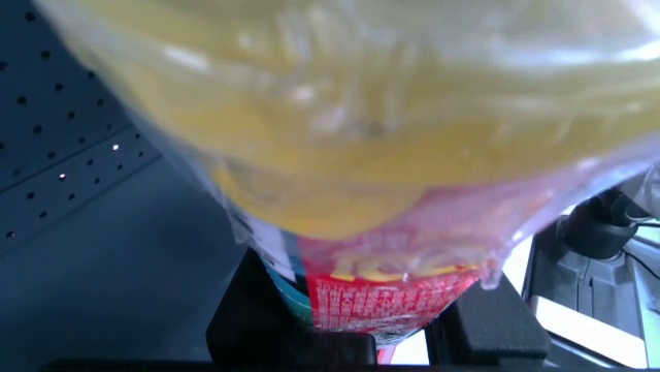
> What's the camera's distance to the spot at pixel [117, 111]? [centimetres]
30.1 cm
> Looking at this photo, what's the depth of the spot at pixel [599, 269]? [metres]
0.482 m
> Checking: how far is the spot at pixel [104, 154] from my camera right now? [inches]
12.2 in
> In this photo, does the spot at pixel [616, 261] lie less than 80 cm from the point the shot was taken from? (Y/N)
Y
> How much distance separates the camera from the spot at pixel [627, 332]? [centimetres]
42.2 cm
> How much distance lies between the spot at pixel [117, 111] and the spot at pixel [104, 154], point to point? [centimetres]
4.2 cm
